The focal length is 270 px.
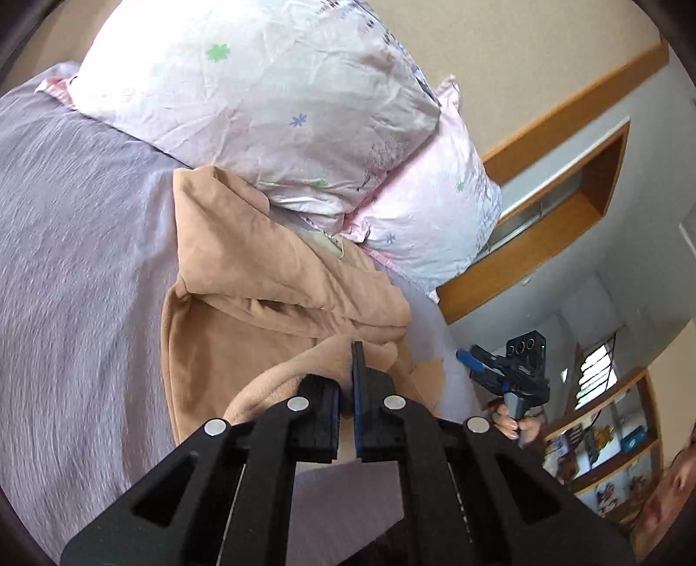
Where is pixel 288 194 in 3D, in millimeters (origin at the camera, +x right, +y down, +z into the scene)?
(-89, -132, 375)

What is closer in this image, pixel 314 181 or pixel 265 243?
pixel 265 243

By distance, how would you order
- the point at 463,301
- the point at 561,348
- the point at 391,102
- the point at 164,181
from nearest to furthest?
the point at 164,181, the point at 391,102, the point at 463,301, the point at 561,348

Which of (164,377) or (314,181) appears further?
(314,181)

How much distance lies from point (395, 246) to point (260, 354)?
16.83 inches

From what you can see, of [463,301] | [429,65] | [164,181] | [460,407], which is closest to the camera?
[164,181]

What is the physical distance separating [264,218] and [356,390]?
0.27m

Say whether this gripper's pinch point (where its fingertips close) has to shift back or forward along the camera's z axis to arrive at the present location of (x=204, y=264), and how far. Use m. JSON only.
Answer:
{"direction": "forward", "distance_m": 0.059}

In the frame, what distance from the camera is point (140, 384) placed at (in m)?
0.12

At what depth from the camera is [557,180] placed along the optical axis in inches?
28.28

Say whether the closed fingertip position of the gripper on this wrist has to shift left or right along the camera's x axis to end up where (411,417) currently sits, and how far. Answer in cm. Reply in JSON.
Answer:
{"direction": "right", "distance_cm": 2.0}

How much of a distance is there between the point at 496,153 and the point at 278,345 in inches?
28.64

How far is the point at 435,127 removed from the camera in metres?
0.42

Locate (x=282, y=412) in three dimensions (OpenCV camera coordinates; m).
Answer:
(-0.021, 0.041, 0.076)

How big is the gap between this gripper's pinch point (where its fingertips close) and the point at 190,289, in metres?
0.13

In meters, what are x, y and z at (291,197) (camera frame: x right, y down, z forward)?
(-0.085, -0.129, 0.383)

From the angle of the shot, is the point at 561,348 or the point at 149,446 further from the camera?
the point at 561,348

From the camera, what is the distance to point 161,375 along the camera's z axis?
0.14 meters

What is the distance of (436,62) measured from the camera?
1.228ft

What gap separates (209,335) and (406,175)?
1.506 feet

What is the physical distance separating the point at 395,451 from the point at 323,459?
0.02m

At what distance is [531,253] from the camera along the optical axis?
1.52 m

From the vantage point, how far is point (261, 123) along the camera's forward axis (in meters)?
0.26

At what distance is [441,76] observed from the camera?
0.40 meters

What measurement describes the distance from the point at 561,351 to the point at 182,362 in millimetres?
5215

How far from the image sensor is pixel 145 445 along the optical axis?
10.2cm

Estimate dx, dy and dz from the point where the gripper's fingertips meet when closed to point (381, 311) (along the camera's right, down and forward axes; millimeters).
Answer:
(53, 10, 296)
